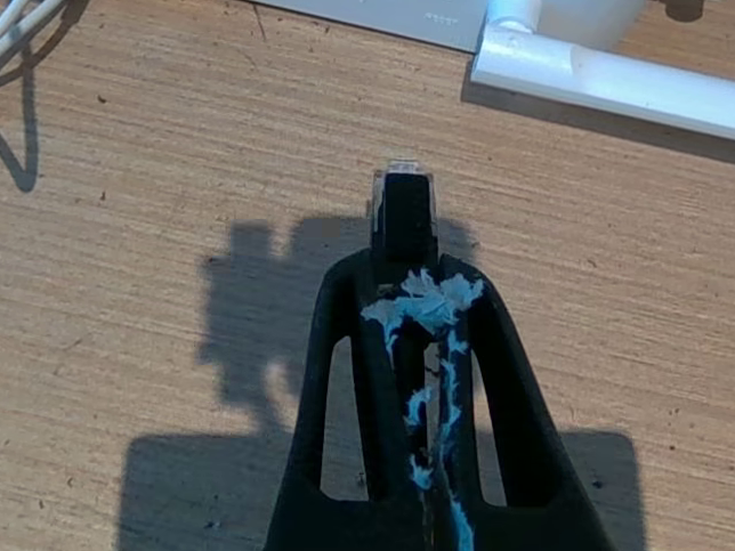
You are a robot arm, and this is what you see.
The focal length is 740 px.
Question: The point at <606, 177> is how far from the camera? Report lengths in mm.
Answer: About 197 mm.

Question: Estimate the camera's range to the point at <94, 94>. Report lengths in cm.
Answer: About 19.1 cm.

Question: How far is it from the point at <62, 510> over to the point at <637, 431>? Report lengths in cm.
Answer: About 12.7 cm.

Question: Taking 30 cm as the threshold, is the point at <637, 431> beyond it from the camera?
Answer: No.

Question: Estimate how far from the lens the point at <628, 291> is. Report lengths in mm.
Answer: About 183 mm.

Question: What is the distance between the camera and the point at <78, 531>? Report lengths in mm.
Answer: About 148 mm.

